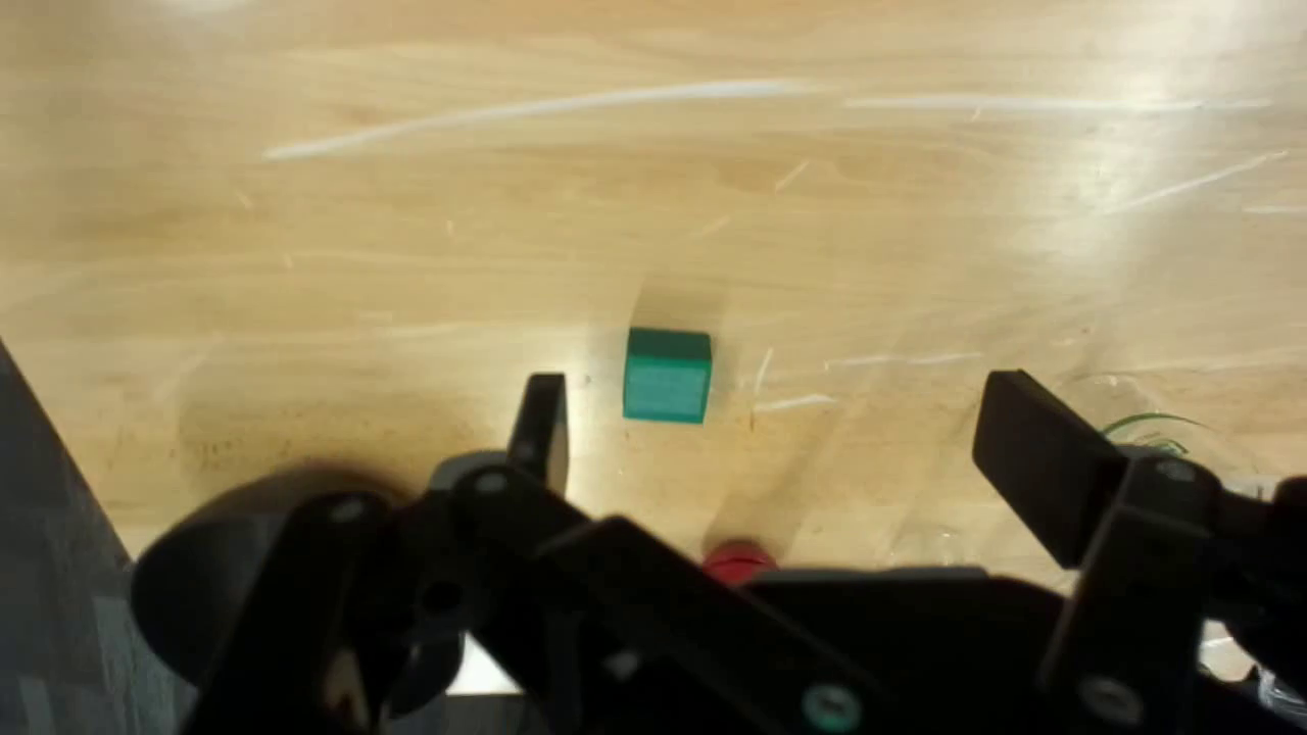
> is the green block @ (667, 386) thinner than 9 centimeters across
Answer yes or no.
Yes
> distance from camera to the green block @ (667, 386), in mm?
340 millimeters
